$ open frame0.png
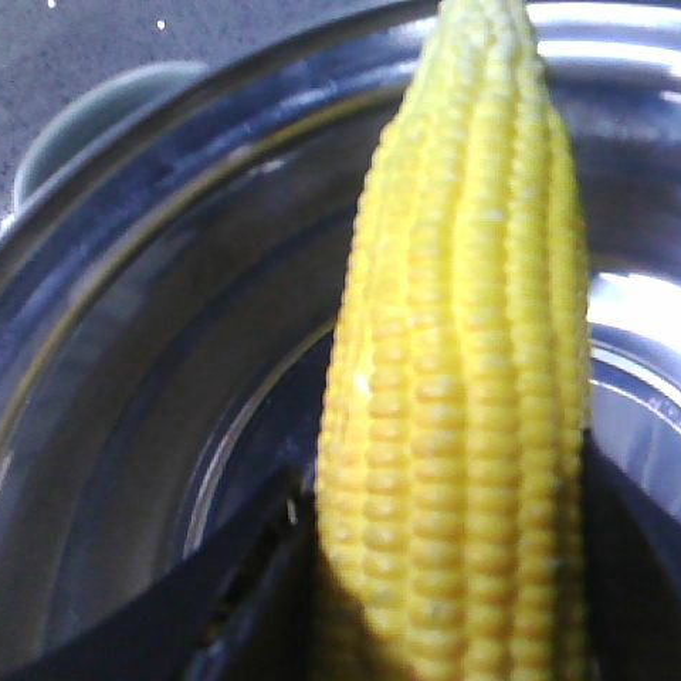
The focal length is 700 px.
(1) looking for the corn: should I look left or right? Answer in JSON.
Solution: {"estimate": "right"}
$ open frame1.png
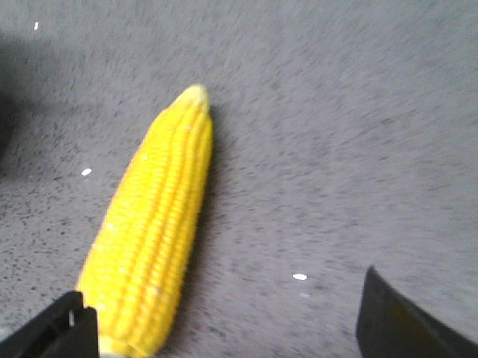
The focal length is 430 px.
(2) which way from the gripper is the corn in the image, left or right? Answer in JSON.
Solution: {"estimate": "left"}
